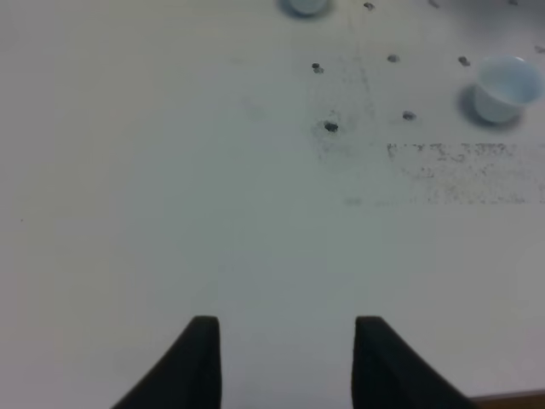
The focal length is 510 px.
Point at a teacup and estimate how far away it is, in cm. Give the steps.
Pixel: (504, 86)
Edges: (507, 56), (507, 122)
Span in pixels = 122 - 56 = 66 px
Actual span: about 5.1 cm
Depth = focal length * actual span / span in pixels = 510 * 5.1 / 66 = 39.4 cm
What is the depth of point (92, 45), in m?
0.421
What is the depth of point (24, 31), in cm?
42.6
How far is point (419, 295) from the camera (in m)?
0.321
